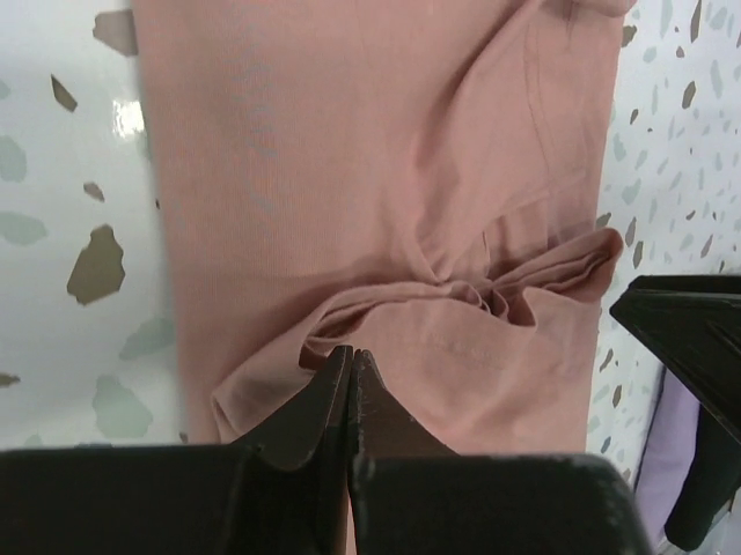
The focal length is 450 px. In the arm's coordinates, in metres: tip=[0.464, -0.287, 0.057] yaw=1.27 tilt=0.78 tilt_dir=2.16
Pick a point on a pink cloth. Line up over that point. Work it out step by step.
Pink cloth: at (379, 167)
Going straight down, the gripper lands at: (324, 334)
Error right in the picture ≈ 0.026 m
Error up in the picture ≈ 0.060 m
Picture right, in the arm's axes = (cos(yaw), sin(yaw)) = (cos(1.27), sin(1.27)) = (0.296, 0.955)
Picture up, in the arm's axes = (-sin(yaw), cos(yaw)) = (-0.955, 0.296)
Move = error right × picture right + error up × picture up = 0.026 × (0.296, 0.955) + 0.060 × (-0.955, 0.296) = (-0.050, 0.043) m
Target = tip + move = (0.464, -0.287) + (-0.050, 0.043) = (0.414, -0.244) m
Distance to move = √((-0.050)² + 0.043²) = 0.066 m
Lined up already (within 0.02 m)? 0.066 ≥ 0.02, so no
